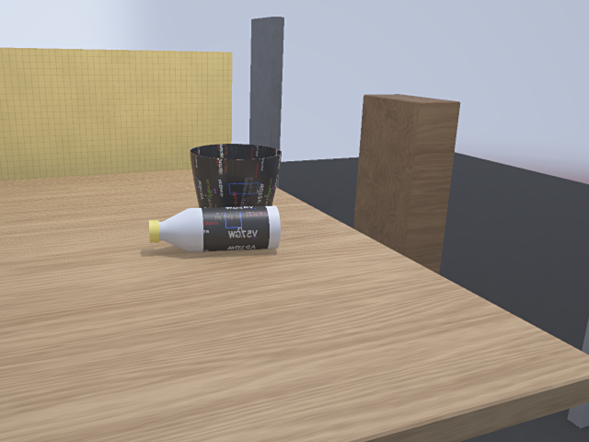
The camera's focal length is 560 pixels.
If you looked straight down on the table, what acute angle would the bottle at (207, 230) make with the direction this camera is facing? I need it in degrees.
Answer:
roughly 75 deg
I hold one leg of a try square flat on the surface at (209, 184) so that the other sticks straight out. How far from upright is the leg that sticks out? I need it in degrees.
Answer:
roughly 81 deg
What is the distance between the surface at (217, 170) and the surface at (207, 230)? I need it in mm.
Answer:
roughly 110 millimeters
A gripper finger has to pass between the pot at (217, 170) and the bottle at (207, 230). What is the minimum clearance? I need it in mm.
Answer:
roughly 30 millimeters
